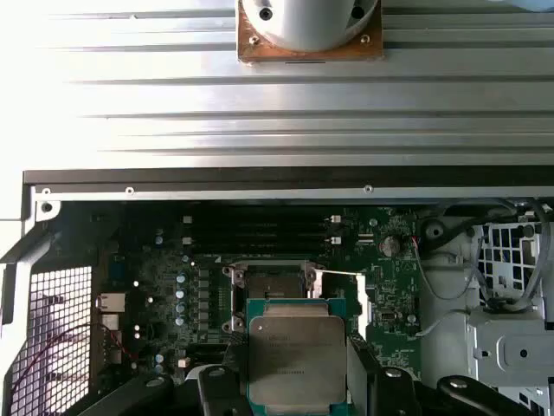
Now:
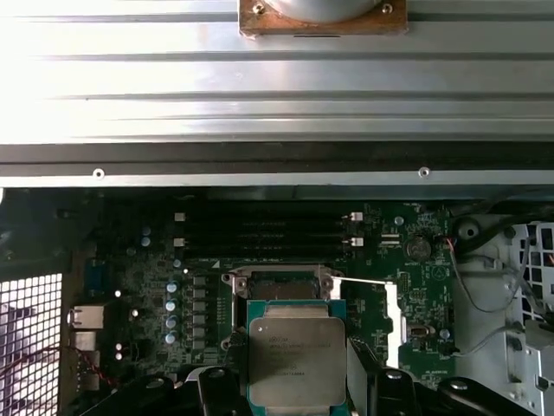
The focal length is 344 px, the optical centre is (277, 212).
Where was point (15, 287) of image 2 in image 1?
[58, 276]
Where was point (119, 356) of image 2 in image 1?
[137, 335]
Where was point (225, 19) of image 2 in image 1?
[225, 48]
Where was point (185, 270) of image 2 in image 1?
[192, 264]
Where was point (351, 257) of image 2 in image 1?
[331, 253]
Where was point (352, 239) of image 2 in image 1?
[332, 238]
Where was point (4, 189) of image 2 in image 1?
[61, 202]
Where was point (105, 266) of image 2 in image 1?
[124, 261]
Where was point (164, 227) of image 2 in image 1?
[174, 228]
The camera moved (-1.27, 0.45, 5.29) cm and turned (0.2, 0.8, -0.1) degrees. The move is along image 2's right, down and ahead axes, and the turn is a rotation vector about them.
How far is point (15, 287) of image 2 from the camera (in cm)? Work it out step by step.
Same point in image 1: (58, 276)
Lens distortion: small
Without the rotation = (58, 276) rotated by (-0.2, -0.8, 0.1) degrees = (51, 277)
Disparity in x = 51 - 15 = 36 px
Pixels from centre = 51 - 277 = -226 px
Depth = (focal length × move right - pixels from centre × move ahead) / disparity = (344 × (-1.27) - (-226) × 5.29) / 36 = (-436.88 - (-1195.54)) / 36 = 758.66 / 36 = 21.1 cm
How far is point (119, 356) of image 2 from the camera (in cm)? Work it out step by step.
Same point in image 1: (137, 335)
Lens distortion: small
Without the rotation = (137, 335) rotated by (-0.2, -0.8, 0.1) degrees = (131, 337)
Disparity in y = 337 - 356 = -19 px
Pixels from centre = 337 - 212 = 125 px
Depth = (focal length × move down - pixels from centre × move ahead) / disparity = (344 × 0.45 - 125 × 5.29) / (-19) = (154.8 - 661.25) / (-19) = -506.45 / (-19) = 26.7 cm
